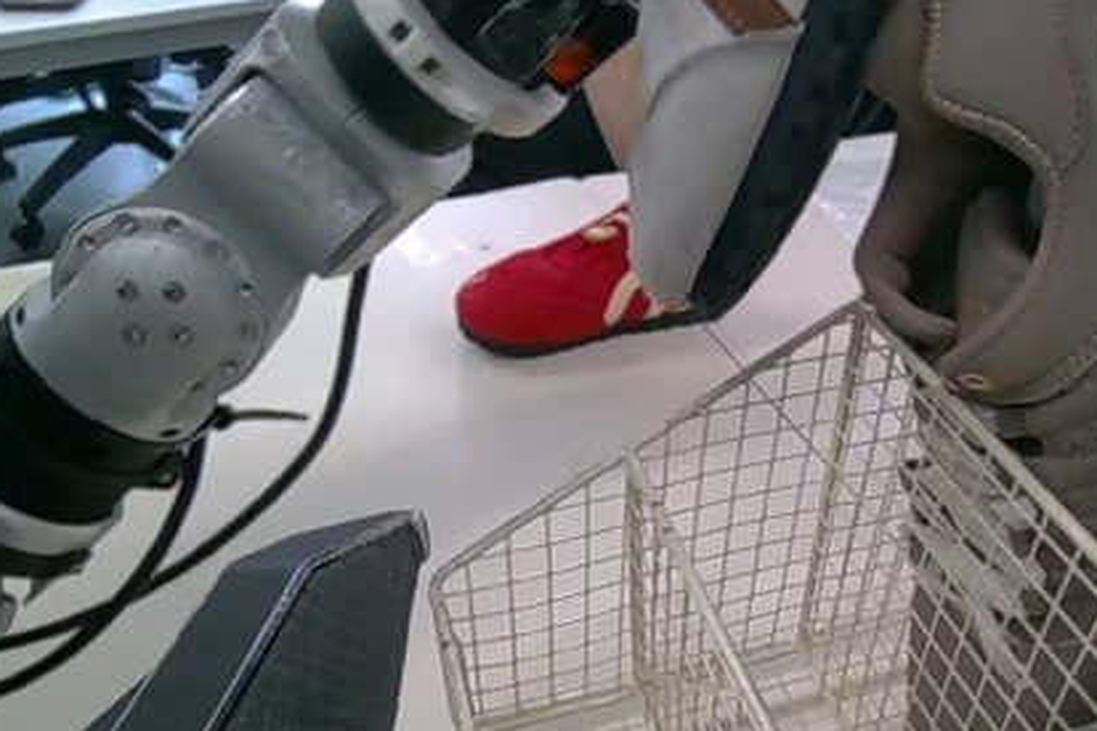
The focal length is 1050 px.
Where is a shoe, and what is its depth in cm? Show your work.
Position in the image: (561, 293)
Edges: (543, 245), (586, 342)
Span in pixels = √((586 - 543)² + (342 - 245)²) = 106 px
Actual span ≈ 6.1 cm
Depth = focal length · actual span / span in pixels = 1050 · 6.1 / 106 = 60.4 cm
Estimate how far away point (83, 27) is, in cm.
102.6
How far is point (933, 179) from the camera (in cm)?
26.4
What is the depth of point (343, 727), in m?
0.081
